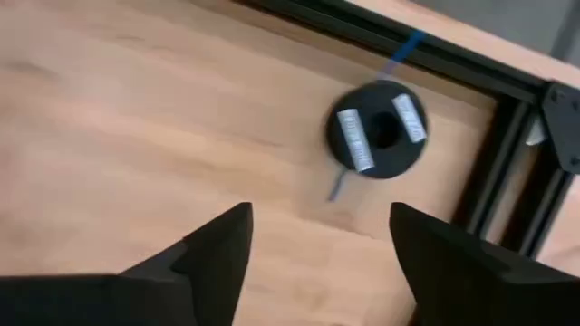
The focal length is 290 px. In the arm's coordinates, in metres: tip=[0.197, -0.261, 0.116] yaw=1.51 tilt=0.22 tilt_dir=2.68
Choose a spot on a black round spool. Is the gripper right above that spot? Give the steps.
Black round spool: pixel (380, 131)
Going straight down, the gripper lands at: (296, 162)
Error right in the image ≈ 0.056 m
Error up in the image ≈ 0.025 m
Image right, in the arm's axes = (cos(yaw), sin(yaw)) = (cos(1.51), sin(1.51)) = (0.061, 0.998)
Image up, in the arm's axes = (-sin(yaw), cos(yaw)) = (-0.998, 0.061)
Move = error right × image right + error up × image up = 0.056 × (0.061, 0.998) + 0.025 × (-0.998, 0.061) = (-0.022, 0.057) m
Goal = tip + move = (0.197, -0.261) + (-0.022, 0.057) = (0.175, -0.204) m
Distance to move = √((-0.022)² + 0.057²) = 0.061 m
Lined up (within 0.02 m)? 0.061 ≥ 0.02, so no
